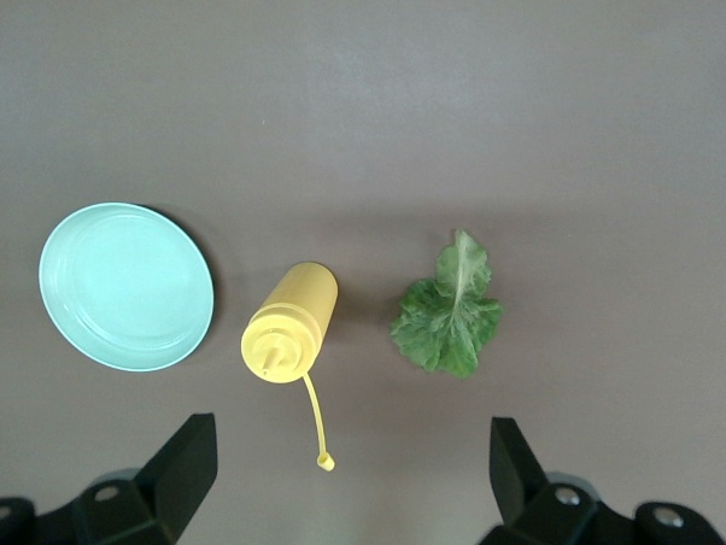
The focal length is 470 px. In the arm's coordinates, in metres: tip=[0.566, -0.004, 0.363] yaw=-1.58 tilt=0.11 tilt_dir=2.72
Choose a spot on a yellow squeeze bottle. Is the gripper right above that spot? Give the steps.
Yellow squeeze bottle: at (282, 337)
Spot straight below the gripper: (390, 240)
Gap right in the image ≈ -0.081 m
Gap up in the image ≈ -0.048 m
Image right, in the arm's axes = (cos(yaw), sin(yaw)) = (cos(-1.58), sin(-1.58)) = (-0.009, -1.000)
Image up, in the arm's axes = (-sin(yaw), cos(yaw)) = (1.000, -0.009)
Move = gap right · image right + gap up · image up = -0.081 · (-0.009, -1.000) + (-0.048) · (1.000, -0.009) = (-0.047, 0.081) m
New position = tip + move = (0.566, -0.004) + (-0.047, 0.081) = (0.519, 0.077) m
Length of the move = √((-0.047)² + 0.081²) = 0.094 m
Lined up (within 0.02 m)? 0.094 ≥ 0.02, so no
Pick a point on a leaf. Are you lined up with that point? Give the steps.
Leaf: at (443, 327)
Spot straight below the gripper: (390, 240)
Gap right in the image ≈ 0.059 m
Gap up in the image ≈ -0.097 m
Image right, in the arm's axes = (cos(yaw), sin(yaw)) = (cos(-1.58), sin(-1.58)) = (-0.009, -1.000)
Image up, in the arm's axes = (-sin(yaw), cos(yaw)) = (1.000, -0.009)
Move = gap right · image right + gap up · image up = 0.059 · (-0.009, -1.000) + (-0.097) · (1.000, -0.009) = (-0.098, -0.058) m
New position = tip + move = (0.566, -0.004) + (-0.098, -0.058) = (0.468, -0.062) m
Length of the move = √((-0.098)² + (-0.058)²) = 0.114 m
Lined up (within 0.02 m)? 0.114 ≥ 0.02, so no
